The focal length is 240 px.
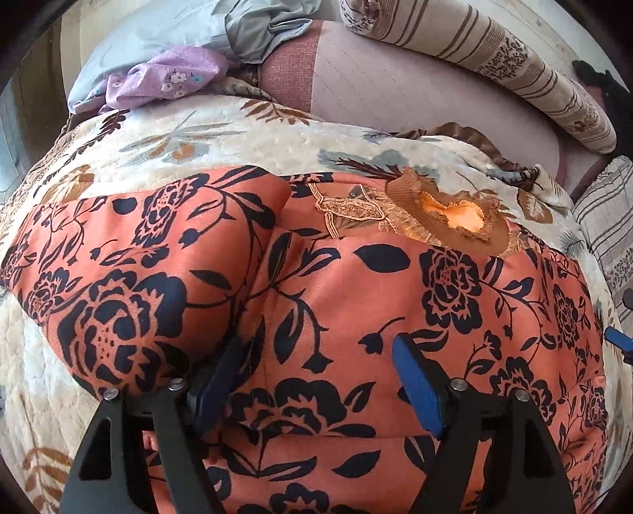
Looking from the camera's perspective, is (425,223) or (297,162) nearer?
(425,223)

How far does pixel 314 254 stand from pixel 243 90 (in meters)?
0.351

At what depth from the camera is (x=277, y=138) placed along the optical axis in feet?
0.861

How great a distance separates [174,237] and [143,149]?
23.2 centimetres

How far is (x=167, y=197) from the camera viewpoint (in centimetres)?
14.7

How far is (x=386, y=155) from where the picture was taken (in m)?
0.276

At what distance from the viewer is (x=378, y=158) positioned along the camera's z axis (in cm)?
26.7

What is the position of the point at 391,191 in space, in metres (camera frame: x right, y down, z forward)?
(0.068, -0.072, 0.202)

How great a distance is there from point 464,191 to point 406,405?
0.239 meters

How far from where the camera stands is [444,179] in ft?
0.875

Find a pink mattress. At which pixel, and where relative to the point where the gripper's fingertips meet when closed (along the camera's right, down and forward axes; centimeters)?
(395, 87), offset (13.4, -34.3, 17.1)

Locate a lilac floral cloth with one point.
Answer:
(166,79)

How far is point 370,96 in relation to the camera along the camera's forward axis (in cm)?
31.8

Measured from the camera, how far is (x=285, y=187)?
150 millimetres

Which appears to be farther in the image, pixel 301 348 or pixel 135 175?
pixel 135 175

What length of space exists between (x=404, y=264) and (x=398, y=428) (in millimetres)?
94

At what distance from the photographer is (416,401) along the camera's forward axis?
80 mm

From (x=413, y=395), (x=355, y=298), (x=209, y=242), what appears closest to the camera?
(x=413, y=395)

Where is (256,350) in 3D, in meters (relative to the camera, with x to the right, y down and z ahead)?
(-0.028, 0.038, 0.110)

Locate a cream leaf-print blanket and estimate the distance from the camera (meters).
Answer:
(222,134), 0.256 meters
